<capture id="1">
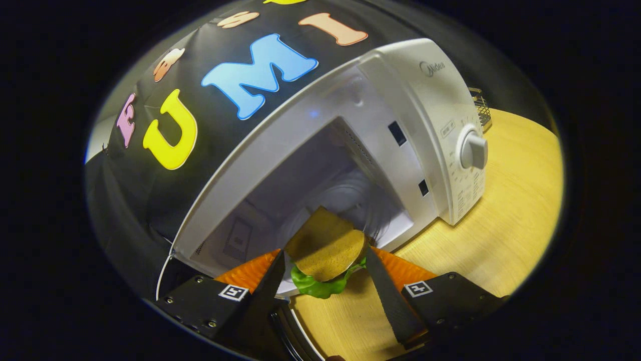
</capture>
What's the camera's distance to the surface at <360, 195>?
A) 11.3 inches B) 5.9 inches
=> A
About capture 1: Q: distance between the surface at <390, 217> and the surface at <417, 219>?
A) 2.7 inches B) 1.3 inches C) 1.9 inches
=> C
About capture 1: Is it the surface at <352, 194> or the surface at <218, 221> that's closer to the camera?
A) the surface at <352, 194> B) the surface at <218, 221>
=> B
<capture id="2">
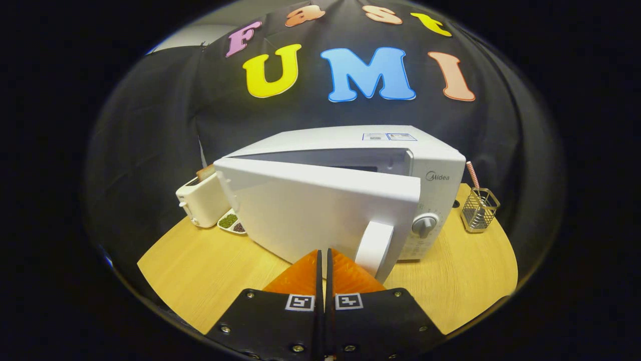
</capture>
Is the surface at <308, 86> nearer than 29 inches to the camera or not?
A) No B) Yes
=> B
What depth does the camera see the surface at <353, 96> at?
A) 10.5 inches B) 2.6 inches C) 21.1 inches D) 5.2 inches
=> C
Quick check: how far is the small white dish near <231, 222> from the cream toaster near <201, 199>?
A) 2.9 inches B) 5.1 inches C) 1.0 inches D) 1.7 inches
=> B
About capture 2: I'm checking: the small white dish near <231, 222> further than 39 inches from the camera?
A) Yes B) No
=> B
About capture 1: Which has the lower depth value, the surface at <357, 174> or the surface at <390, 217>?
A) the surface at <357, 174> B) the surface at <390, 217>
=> B
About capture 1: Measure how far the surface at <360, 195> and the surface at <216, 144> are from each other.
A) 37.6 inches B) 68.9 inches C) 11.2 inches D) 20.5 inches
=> D
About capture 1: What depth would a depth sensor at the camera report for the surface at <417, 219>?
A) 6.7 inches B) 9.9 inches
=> A
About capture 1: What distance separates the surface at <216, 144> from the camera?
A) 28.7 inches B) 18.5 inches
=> B
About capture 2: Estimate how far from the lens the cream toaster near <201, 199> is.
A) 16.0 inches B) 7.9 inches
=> A
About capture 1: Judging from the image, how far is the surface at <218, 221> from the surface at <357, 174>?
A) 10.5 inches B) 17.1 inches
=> A
